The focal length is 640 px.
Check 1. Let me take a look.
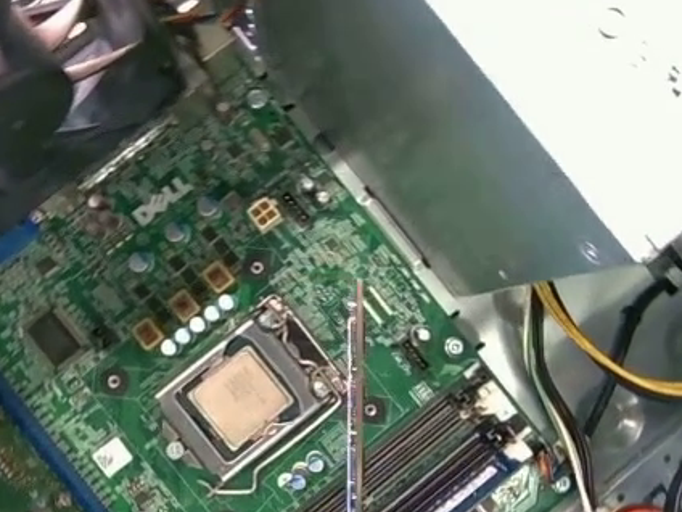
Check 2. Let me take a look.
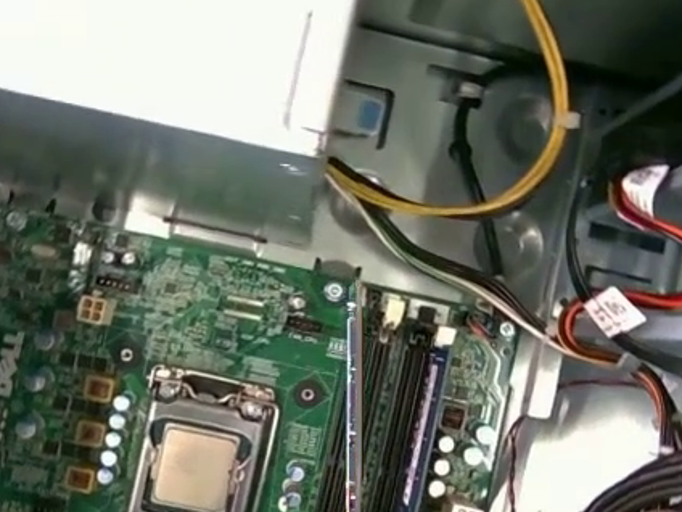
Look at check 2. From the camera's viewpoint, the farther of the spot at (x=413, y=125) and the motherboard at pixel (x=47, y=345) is the spot at (x=413, y=125).
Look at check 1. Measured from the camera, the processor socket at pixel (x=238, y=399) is 25.0 cm away.
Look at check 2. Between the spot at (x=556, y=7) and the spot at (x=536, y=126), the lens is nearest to the spot at (x=556, y=7).
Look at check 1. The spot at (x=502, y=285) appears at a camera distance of 21.1 cm.
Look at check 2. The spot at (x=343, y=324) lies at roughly 25.9 cm from the camera.
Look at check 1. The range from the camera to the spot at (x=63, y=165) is 21.1 cm.
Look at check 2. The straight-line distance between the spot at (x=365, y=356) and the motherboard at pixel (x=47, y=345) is 12.5 cm.
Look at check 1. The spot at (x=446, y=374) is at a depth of 26.4 cm.
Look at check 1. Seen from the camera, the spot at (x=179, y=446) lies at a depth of 25.0 cm.
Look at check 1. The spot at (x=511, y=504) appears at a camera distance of 26.0 cm.
